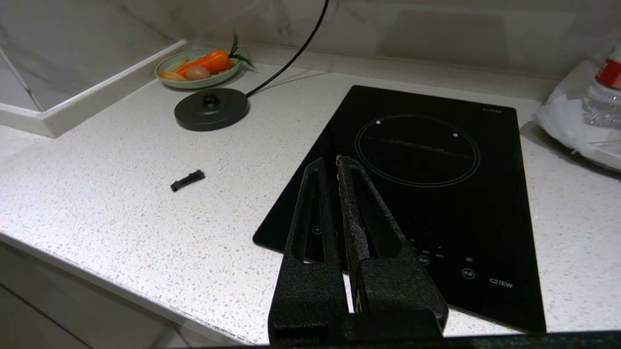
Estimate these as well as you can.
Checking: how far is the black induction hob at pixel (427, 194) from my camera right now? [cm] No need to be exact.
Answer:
approximately 42 centimetres
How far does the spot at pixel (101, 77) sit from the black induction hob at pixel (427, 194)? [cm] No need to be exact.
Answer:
approximately 66 centimetres
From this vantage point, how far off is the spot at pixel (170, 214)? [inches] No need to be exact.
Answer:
approximately 16 inches
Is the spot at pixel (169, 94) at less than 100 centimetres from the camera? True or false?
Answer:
true
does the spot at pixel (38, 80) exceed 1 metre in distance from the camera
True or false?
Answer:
false
